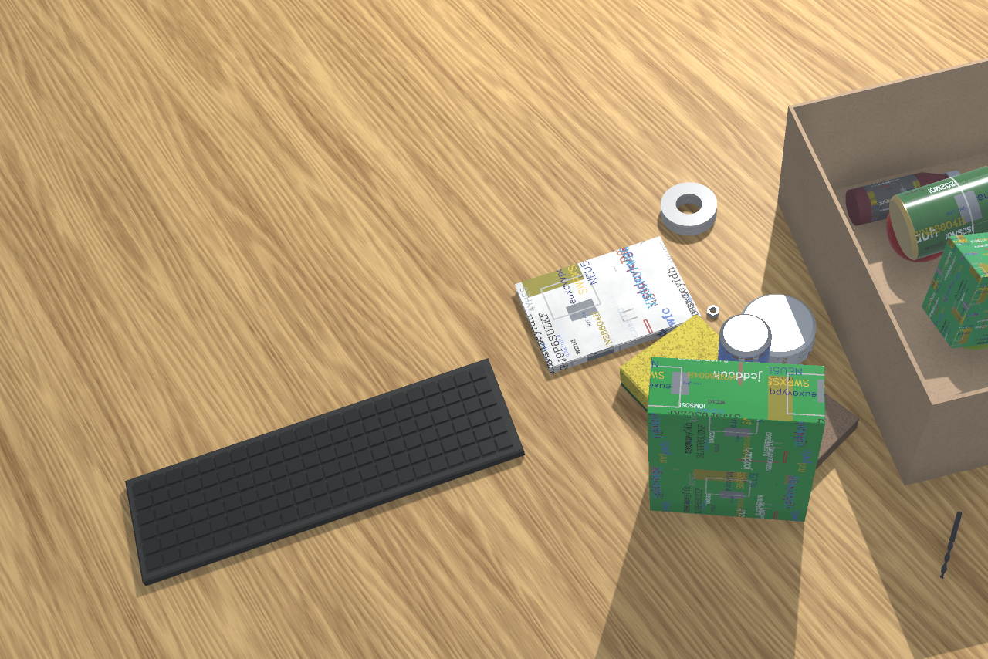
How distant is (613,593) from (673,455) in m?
0.17

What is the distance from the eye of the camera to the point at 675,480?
1270mm

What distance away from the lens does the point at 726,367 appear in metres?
1.18

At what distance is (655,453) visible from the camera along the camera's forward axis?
1227 millimetres

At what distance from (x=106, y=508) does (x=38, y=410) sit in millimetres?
172

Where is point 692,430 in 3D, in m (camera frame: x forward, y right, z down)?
(1.180, 0.187, 0.095)

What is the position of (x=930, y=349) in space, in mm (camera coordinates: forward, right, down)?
(1403, 487, 22)

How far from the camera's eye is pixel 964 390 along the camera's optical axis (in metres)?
1.37

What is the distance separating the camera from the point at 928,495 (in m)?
1.31

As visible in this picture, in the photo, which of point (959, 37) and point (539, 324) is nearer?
point (539, 324)

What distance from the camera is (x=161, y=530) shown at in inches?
54.07

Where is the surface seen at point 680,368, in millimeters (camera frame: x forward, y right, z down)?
(1186, 176, 37)

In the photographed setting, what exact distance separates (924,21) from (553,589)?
936 millimetres

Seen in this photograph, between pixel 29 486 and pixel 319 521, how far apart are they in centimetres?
35.4

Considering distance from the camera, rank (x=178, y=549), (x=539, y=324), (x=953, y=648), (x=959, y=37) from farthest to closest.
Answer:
(x=959, y=37) > (x=539, y=324) > (x=178, y=549) > (x=953, y=648)

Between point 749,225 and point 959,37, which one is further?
point 959,37

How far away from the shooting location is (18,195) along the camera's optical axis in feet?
5.58

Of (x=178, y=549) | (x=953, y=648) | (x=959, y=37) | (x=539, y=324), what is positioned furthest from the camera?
(x=959, y=37)

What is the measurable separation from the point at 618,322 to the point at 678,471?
0.26 meters

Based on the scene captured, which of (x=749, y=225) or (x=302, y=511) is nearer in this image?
(x=302, y=511)

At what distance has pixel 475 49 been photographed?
175.2 cm

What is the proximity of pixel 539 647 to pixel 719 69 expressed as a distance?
0.82m

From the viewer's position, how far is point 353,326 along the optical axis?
59.65 inches
